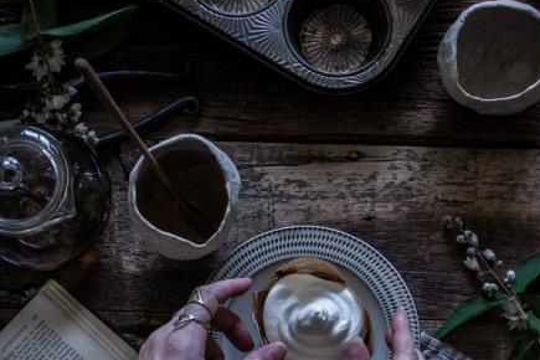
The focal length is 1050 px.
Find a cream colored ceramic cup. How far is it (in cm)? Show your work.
Position in the image: (193, 185)
Edges: (165, 256), (202, 137)
Size in the image = √((202 − 165)² + (256 − 137)²) = 125 px
True size ≈ 8.2 cm
Depth = focal length × true size ÷ size in the image = 1050 × 8.2 ÷ 125 = 68.9 cm
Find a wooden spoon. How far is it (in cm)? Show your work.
Position in the image: (139, 143)
Edges: (77, 58), (205, 234)
Size in the image = √((205 − 77)² + (234 − 58)²) = 218 px
True size ≈ 14.2 cm
Depth = focal length × true size ÷ size in the image = 1050 × 14.2 ÷ 218 = 68.4 cm
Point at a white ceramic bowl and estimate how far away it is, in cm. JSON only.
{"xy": [499, 57], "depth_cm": 73.1}
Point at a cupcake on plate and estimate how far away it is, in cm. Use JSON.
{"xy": [312, 318], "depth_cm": 63.2}
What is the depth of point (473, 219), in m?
0.734
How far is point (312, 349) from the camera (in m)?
0.650
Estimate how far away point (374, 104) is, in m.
0.741
